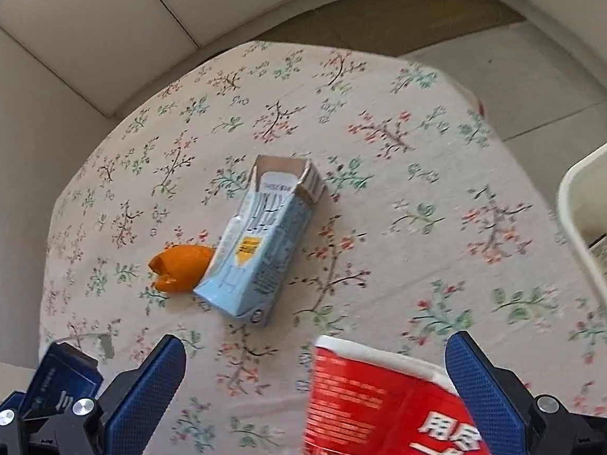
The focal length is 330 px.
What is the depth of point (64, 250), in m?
0.37
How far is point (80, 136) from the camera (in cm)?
72.7
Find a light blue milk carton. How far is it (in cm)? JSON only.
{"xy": [244, 276], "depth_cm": 20.6}
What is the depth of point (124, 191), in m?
0.34
